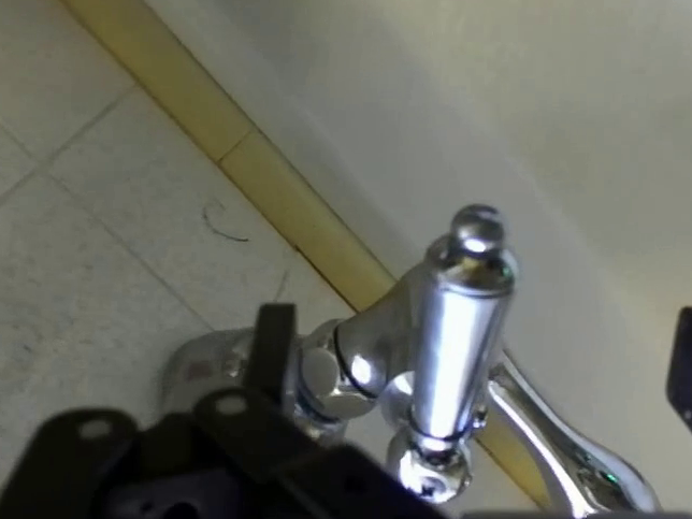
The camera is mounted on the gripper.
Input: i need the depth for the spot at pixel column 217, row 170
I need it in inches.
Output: It's about 15 in away.
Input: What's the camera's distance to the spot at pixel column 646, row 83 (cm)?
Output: 49 cm, roughly.
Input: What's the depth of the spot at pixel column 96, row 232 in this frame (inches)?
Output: Somewhere near 11 in.
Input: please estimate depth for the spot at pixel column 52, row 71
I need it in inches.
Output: I'd estimate 12 in.
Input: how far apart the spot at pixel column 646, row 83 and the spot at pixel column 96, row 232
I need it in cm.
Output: 36 cm
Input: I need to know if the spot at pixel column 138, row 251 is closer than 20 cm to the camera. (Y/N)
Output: N.
